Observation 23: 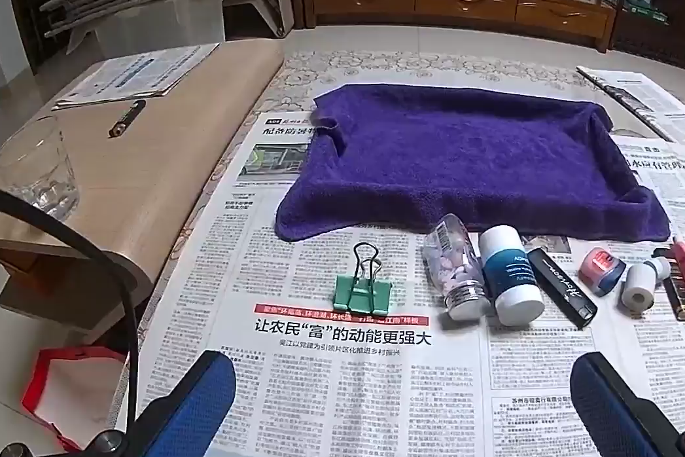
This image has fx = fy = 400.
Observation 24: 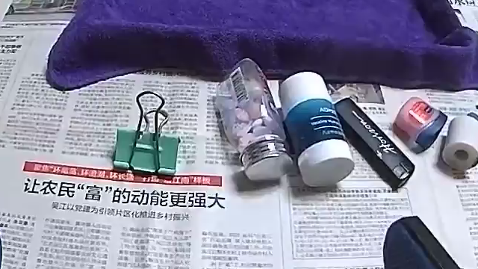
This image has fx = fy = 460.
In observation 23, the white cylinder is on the right.
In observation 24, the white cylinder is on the right.
